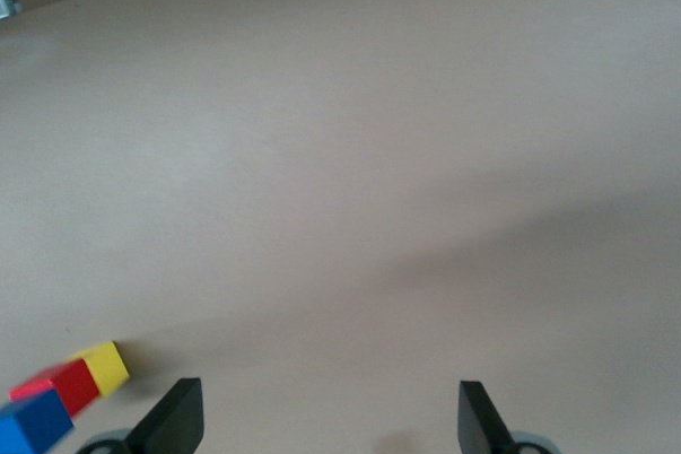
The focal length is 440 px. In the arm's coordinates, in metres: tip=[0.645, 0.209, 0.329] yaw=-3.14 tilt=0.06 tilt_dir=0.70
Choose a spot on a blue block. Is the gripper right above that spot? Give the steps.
Blue block: pixel (34, 422)
Spot straight below the gripper: (364, 241)
Offset right in the image ≈ -0.298 m
Offset up in the image ≈ -0.145 m
Image right, in the arm's axes = (cos(yaw), sin(yaw)) = (cos(-3.14), sin(-3.14)) = (-1.000, -0.002)
Image up, in the arm's axes = (-sin(yaw), cos(yaw)) = (0.002, -1.000)
Move = offset right × image right + offset up × image up = -0.298 × (-1.000, -0.002) + (-0.145) × (0.002, -1.000) = (0.298, 0.146) m
Goal = tip + move = (0.645, 0.209) + (0.298, 0.146) = (0.943, 0.355) m
Length of the move = √(0.298² + 0.146²) = 0.332 m
Lined up (within 0.02 m)? 0.332 ≥ 0.02, so no
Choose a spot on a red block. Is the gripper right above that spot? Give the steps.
Red block: pixel (71, 378)
Spot straight below the gripper: (364, 241)
Offset right in the image ≈ -0.302 m
Offset up in the image ≈ -0.131 m
Image right, in the arm's axes = (cos(yaw), sin(yaw)) = (cos(-3.14), sin(-3.14)) = (-1.000, -0.002)
Image up, in the arm's axes = (-sin(yaw), cos(yaw)) = (0.002, -1.000)
Move = offset right × image right + offset up × image up = -0.302 × (-1.000, -0.002) + (-0.131) × (0.002, -1.000) = (0.302, 0.132) m
Goal = tip + move = (0.645, 0.209) + (0.302, 0.132) = (0.947, 0.341) m
Length of the move = √(0.302² + 0.132²) = 0.330 m
Lined up (within 0.02 m)? 0.330 ≥ 0.02, so no
